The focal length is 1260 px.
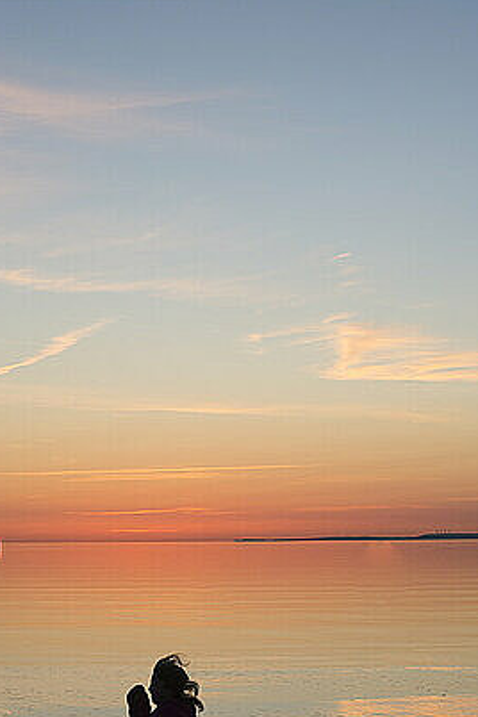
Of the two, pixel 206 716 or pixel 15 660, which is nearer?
pixel 206 716

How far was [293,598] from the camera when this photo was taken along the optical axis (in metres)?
62.4

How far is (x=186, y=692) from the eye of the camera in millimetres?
10979

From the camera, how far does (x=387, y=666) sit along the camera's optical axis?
103ft

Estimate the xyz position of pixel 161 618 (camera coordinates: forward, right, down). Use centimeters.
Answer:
(4895, -303, 1013)

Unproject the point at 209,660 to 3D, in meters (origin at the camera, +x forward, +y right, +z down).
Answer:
(33.41, -0.79, 8.07)

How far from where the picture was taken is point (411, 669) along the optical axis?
30.8 metres

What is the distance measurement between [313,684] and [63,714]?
6.43 metres

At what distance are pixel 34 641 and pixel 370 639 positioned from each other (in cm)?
1037

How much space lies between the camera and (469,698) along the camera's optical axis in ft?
84.8

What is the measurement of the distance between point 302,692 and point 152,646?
36.8ft

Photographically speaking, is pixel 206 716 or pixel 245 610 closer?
pixel 206 716

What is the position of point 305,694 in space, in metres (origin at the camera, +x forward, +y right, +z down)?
(26.44, 1.41, 7.13)

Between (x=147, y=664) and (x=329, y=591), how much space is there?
38.8 metres

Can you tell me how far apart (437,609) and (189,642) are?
57.3ft

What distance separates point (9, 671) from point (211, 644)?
8190 mm

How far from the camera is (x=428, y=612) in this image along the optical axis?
50.7 meters

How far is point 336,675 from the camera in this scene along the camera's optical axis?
97.2 ft

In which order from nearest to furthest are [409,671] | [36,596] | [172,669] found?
[172,669] → [409,671] → [36,596]

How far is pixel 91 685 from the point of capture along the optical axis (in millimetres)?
28125

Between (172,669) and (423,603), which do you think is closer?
(172,669)

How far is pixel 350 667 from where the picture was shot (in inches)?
1222

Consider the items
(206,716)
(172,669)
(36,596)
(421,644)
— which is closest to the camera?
(172,669)
